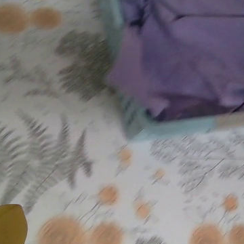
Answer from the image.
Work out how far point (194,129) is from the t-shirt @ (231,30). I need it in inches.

4.2 inches.

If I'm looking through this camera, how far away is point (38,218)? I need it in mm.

247 millimetres.

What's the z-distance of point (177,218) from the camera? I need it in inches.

10.7 inches.

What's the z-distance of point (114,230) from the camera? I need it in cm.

25.6 centimetres.

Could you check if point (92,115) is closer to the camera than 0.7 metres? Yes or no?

Yes.

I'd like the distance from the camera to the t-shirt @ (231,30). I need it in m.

0.244 metres.

